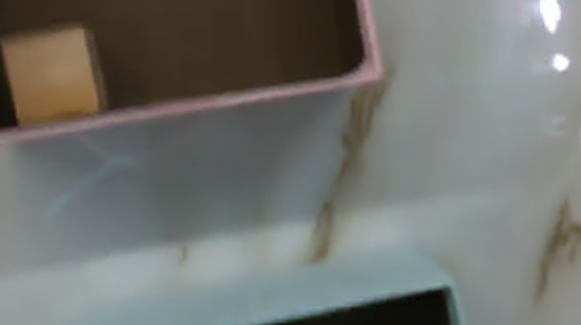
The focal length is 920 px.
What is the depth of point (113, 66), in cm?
36.7
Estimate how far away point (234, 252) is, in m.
0.371
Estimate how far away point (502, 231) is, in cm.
37.4
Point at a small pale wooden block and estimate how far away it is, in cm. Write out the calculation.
Location: (56, 88)
Edges: (10, 82), (97, 67)
Span in pixels = √((97 - 10)² + (82 - 67)²) = 88 px
Physical span ≈ 3.2 cm
Depth = focal length · physical span / span in pixels = 920 · 3.2 / 88 = 33.5 cm
